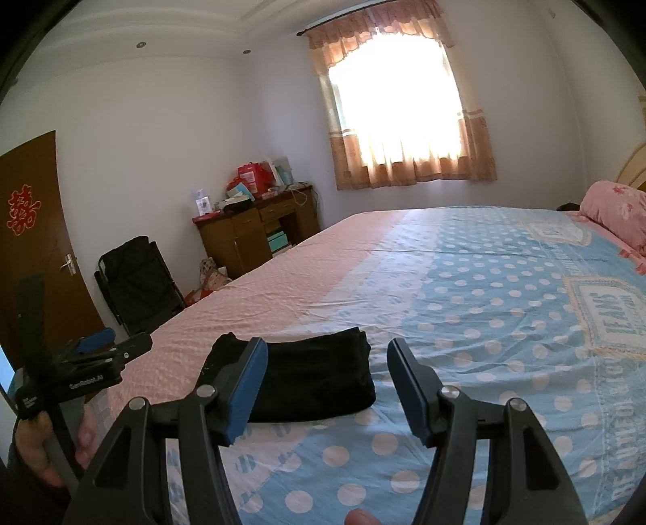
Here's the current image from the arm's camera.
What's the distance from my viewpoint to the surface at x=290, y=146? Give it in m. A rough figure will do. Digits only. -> 2.5
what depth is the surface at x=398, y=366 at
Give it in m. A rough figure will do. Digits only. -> 0.1
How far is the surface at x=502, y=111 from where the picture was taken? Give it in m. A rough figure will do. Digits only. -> 1.3
